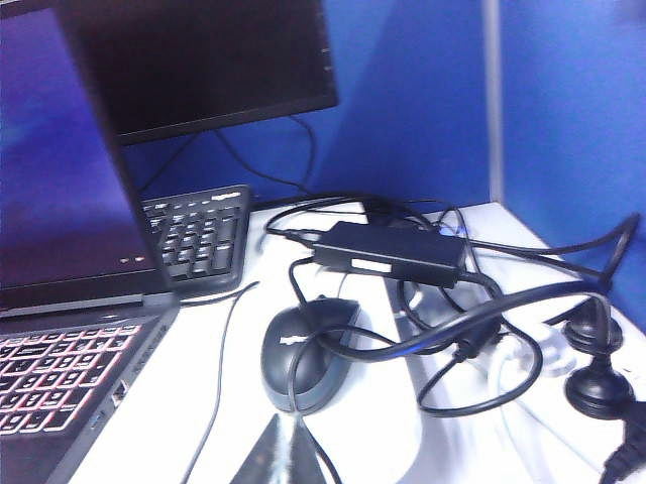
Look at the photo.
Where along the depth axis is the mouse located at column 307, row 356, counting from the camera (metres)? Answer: 0.267 m.
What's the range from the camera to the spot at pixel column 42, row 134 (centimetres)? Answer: 33.4 cm.
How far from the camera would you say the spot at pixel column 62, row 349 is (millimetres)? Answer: 352 mm.
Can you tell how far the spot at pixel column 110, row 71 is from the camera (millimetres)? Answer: 451 mm.
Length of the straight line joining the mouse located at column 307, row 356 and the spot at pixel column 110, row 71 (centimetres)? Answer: 35.9 cm.
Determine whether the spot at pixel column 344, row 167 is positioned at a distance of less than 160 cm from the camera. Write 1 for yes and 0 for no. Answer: 1
